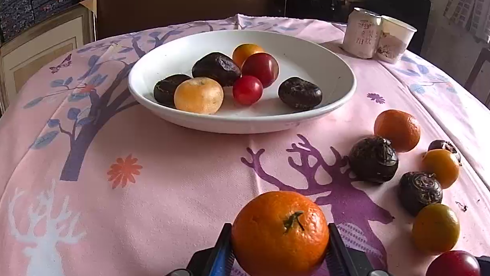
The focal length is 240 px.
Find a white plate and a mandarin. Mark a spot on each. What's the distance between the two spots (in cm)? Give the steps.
White plate: pixel (243, 119), depth ≈ 16.6 cm
Mandarin: pixel (280, 242), depth ≈ 9.3 cm
Gap in the image plane ≈ 6.9 cm
Depth gap = 16.6 - 9.3 = 7.3 cm
Distance = √(gap in the image plane² + depth gap²) = √(6.9² + 7.3²) = 10.0 cm
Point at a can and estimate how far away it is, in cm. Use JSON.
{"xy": [363, 32], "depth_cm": 36.5}
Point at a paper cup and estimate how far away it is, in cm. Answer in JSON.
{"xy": [395, 38], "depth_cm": 36.7}
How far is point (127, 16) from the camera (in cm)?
74.2
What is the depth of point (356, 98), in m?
0.29
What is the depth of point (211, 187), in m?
0.17
